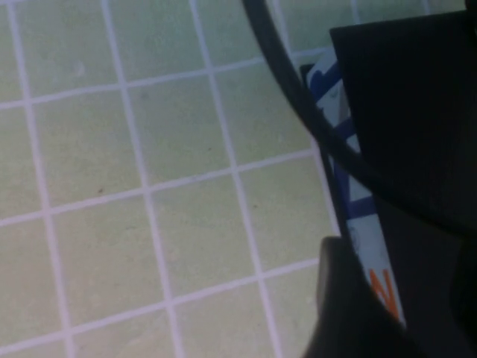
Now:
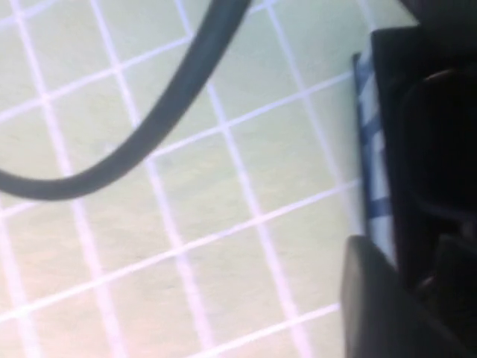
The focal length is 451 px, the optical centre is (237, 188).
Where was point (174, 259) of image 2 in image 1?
[141, 198]
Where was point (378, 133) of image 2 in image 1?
moved
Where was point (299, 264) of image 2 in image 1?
[270, 219]
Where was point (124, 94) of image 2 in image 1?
[104, 15]
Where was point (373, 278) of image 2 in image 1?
on the gripper
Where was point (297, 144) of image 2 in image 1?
[280, 102]
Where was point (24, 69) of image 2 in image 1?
out of view
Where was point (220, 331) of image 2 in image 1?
[182, 279]
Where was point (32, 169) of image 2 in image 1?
out of view
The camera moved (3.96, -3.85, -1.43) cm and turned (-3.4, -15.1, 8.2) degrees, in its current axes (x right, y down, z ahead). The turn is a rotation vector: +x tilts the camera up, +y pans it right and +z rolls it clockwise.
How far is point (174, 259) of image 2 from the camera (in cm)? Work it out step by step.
In image 1: (141, 198)
Lens distortion: small
With the camera's turn undone = (141, 198) rotated by (3.4, 15.1, -8.2) degrees = (261, 176)
Parallax in x = 261 − 174 = 87 px
Pixels from centre = 261 − 237 = 24 px
Depth = (focal length × move right − pixels from centre × move ahead) ÷ parallax = (451 × 3.96 − 24 × (-1.43)) ÷ 87 = (1785.96 − (-34.32)) ÷ 87 = 1820.28 ÷ 87 = 20.9 cm
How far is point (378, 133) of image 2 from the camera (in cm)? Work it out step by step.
In image 1: it moved, so can't triangulate
Estimated depth ≈ 18.1 cm
